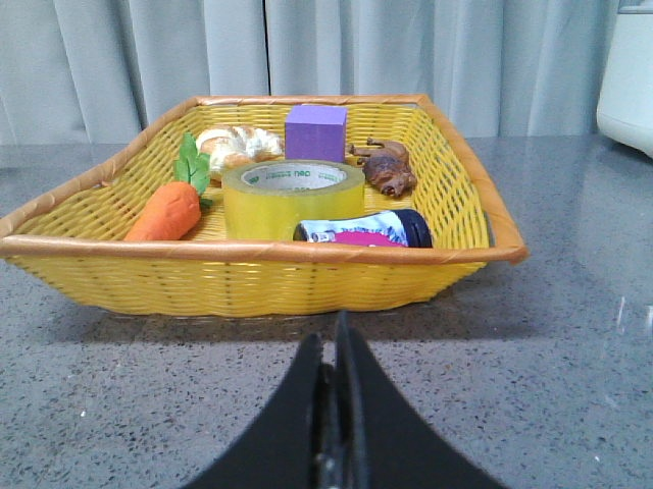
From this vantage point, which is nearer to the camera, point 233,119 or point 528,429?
point 528,429

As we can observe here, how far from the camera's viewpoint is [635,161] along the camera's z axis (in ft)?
1.959

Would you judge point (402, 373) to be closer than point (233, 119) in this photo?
Yes

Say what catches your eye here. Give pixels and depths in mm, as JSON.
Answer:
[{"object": "brown toy", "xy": [388, 168], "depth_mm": 474}, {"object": "toy carrot", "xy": [168, 209], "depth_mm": 383}, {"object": "yellow basket", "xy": [255, 268], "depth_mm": 260}, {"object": "tape", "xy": [292, 197], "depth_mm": 340}, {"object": "white appliance", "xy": [628, 72], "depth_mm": 581}, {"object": "dark bottle", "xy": [366, 231], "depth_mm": 299}]

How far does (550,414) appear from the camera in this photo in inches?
9.09

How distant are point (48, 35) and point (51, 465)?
2.238 feet

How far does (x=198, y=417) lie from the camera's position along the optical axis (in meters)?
0.235

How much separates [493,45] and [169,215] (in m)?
0.528

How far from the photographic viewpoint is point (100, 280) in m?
0.272

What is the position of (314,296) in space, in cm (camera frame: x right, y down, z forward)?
(-0.5, 3.6, 28.3)

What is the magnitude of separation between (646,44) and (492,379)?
0.486 meters

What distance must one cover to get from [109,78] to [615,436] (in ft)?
2.421

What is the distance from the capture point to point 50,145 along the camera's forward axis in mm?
769

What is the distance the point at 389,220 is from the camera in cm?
30.6

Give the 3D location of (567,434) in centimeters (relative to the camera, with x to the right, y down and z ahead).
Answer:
(10.6, 8.8, 22.0)

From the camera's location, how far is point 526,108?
739 millimetres

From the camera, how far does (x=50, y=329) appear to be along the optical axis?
30.6 centimetres

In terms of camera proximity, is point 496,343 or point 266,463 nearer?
point 266,463
